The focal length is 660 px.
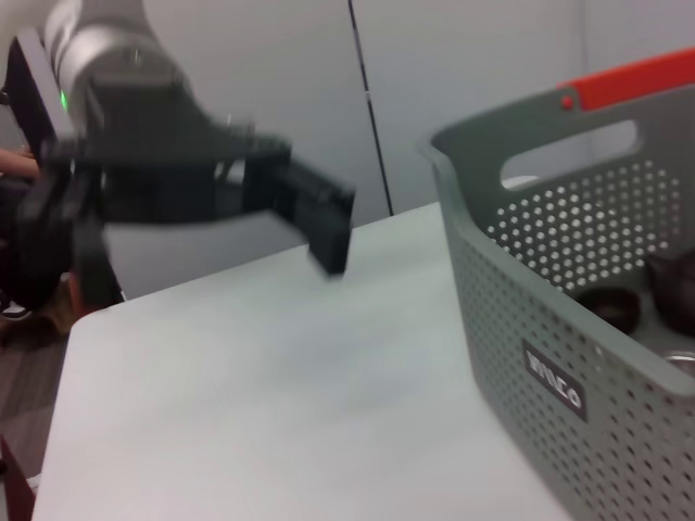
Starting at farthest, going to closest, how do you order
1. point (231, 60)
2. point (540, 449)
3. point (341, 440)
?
1. point (231, 60)
2. point (341, 440)
3. point (540, 449)

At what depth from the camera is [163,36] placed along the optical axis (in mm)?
809

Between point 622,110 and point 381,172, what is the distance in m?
0.484

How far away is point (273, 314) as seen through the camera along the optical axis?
2.213ft

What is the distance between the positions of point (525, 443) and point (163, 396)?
0.325 metres

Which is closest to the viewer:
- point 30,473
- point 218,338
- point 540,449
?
point 540,449

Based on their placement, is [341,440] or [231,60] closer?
[341,440]

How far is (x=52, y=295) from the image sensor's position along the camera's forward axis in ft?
8.391

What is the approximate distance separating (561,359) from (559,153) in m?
0.637

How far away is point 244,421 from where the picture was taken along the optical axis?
0.527 meters

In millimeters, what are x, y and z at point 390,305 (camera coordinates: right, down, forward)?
(35, 40, 635)

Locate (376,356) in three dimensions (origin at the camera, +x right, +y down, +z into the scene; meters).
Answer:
(0.019, 0.079, 0.565)

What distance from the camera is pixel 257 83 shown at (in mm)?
858

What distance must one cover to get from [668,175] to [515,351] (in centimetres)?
23.3

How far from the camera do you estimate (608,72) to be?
18.74 inches

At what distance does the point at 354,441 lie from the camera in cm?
47.8

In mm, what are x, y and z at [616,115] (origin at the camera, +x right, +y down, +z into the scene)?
(191, -109, 484)

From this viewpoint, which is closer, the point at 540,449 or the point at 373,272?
the point at 540,449

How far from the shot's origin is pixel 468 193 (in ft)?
1.555

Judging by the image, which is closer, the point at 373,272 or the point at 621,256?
the point at 621,256

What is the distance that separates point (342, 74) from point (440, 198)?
1.706 ft

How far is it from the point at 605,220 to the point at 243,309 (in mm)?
370

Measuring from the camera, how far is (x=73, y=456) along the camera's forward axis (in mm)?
542
